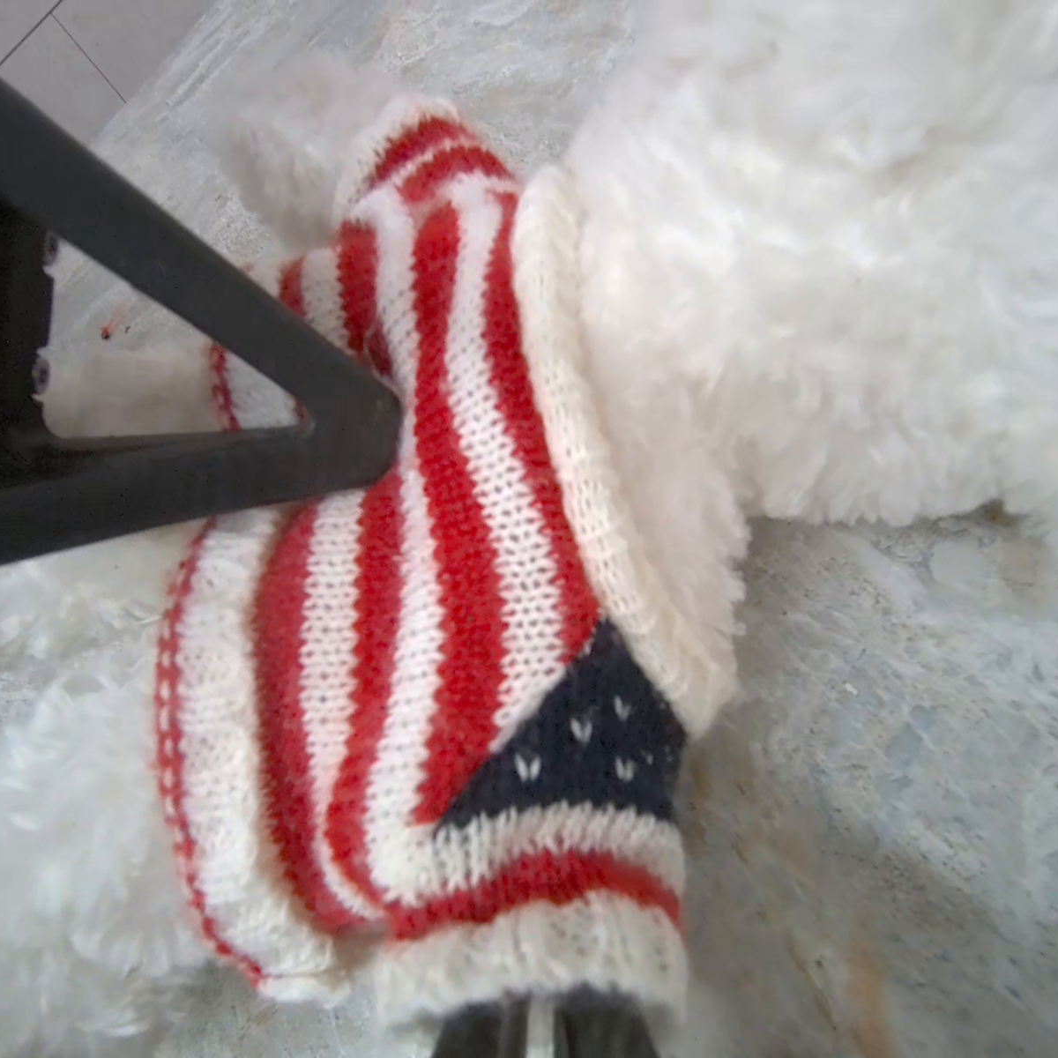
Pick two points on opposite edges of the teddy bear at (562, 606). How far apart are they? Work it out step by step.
Actual span ≈ 12.2 cm
Opposite edges: (539, 165), (583, 986)
Span in the image = √((583 - 539)² + (986 - 165)²) = 822 px
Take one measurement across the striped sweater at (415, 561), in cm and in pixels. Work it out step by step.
Actual span ≈ 7.7 cm
Opposite edges: (202, 530), (664, 599)
Span in the image = √((664 - 202)² + (599 - 530)²) = 467 px
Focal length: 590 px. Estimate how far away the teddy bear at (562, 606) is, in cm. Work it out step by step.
Distance from the camera = focal length · actual span / span in the image = 590 · 12.2 / 822 = 8.8 cm
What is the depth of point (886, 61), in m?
0.082
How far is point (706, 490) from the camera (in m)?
0.107
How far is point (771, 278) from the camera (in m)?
0.093
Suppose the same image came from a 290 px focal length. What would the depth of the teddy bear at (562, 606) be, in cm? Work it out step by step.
Distance from the camera = focal length · actual span / span in the image = 290 · 12.2 / 822 = 4.3 cm
